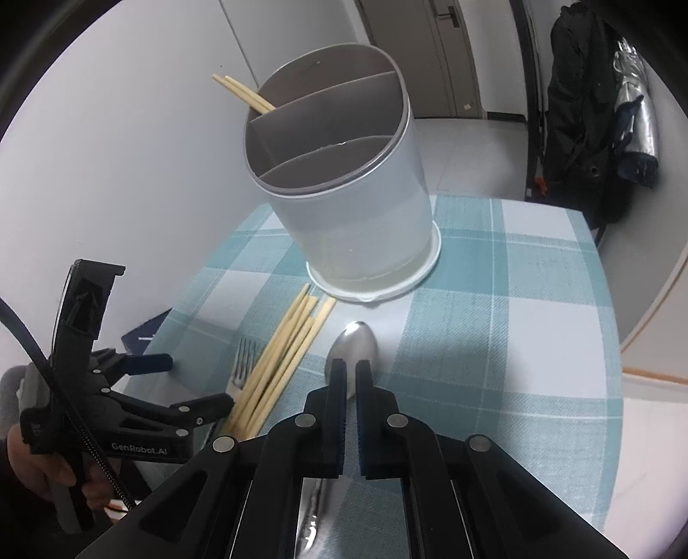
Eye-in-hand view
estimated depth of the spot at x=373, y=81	12.5cm
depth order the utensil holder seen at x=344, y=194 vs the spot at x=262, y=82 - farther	The spot at x=262, y=82
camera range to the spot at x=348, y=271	18.0cm
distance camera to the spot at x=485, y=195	95.2cm
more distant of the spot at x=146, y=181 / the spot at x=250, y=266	The spot at x=146, y=181
